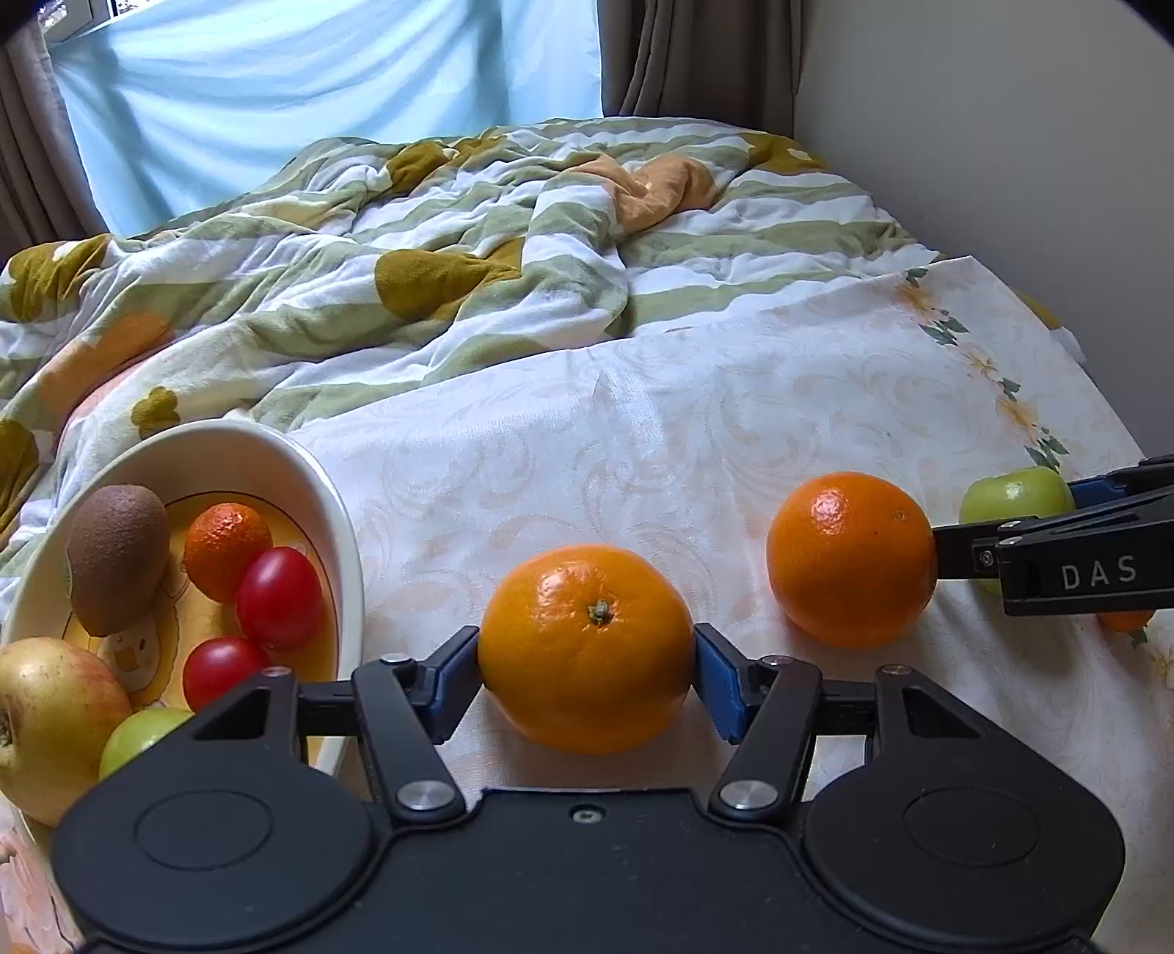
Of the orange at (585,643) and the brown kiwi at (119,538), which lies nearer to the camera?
the orange
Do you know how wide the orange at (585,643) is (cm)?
roughly 5.2 cm
